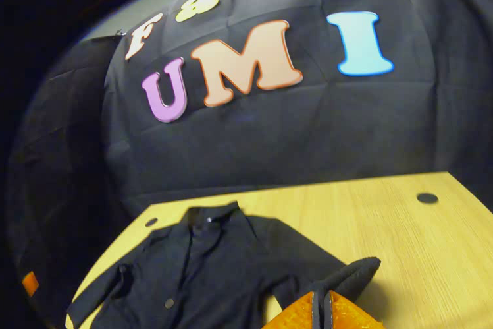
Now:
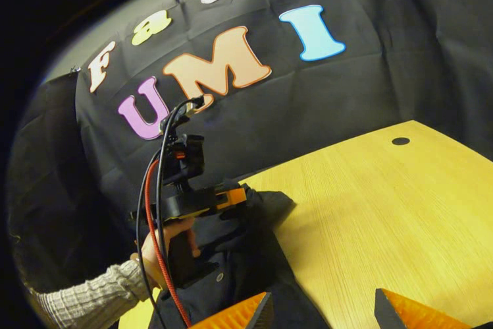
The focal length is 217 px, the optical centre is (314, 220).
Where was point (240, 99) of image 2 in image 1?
[261, 102]
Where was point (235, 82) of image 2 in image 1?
[260, 82]
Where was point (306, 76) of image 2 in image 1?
[339, 91]
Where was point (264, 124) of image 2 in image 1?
[279, 136]
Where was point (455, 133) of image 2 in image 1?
[485, 194]
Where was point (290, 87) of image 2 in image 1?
[318, 101]
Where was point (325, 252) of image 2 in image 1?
hidden
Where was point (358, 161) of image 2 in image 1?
[366, 208]
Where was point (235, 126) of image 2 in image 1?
[248, 131]
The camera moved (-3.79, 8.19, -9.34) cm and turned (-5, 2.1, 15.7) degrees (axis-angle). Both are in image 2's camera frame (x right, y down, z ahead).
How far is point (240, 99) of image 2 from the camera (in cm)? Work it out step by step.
Same point in image 1: (261, 102)
Lens distortion: too large to triangulate
Depth by eye ≈ 62.4 cm
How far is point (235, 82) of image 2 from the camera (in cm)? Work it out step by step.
Same point in image 1: (260, 82)
Lens distortion: too large to triangulate
Depth by eye ≈ 57.8 cm
